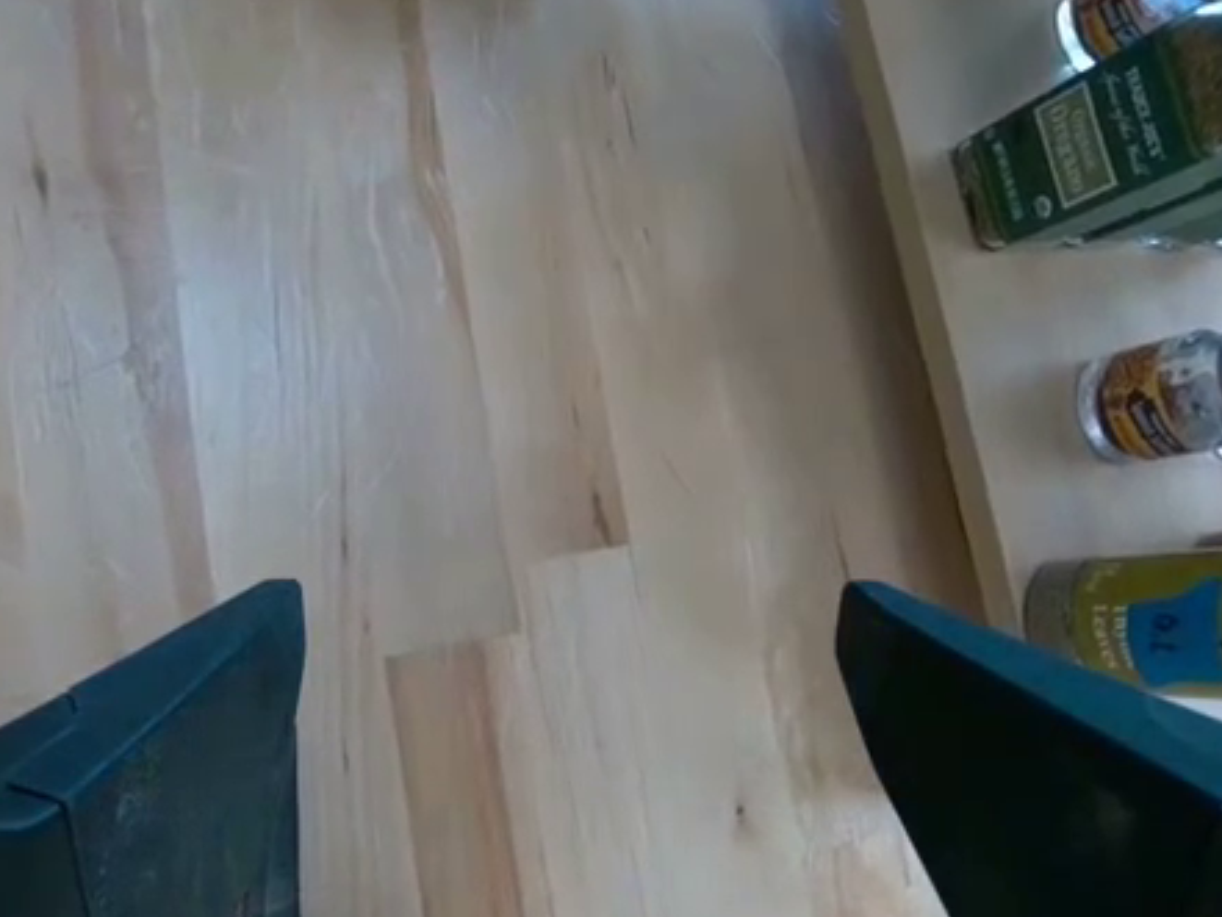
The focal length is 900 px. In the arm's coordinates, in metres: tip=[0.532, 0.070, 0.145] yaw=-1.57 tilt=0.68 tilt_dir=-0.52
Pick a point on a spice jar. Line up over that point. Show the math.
Spice jar: pixel (1198, 392)
Where the gripper would land: (320, 636)
Gap right in the image ≈ 0.271 m
Gap up in the image ≈ 0.080 m
Image right, in the arm's axes = (cos(yaw), sin(yaw)) = (cos(-1.57), sin(-1.57)) = (0.001, -1.000)
Image up, in the arm's axes = (-sin(yaw), cos(yaw)) = (1.000, 0.001)
Move = gap right × image right + gap up × image up = 0.271 × (0.001, -1.000) + 0.080 × (1.000, 0.001) = (0.080, -0.271) m
Goal = tip + move = (0.532, 0.070) + (0.080, -0.271) = (0.612, -0.201) m
Length of the move = √(0.080² + (-0.271)²) = 0.283 m
Lined up before the move (within 0.02 m)? 0.283 ≥ 0.02, so no
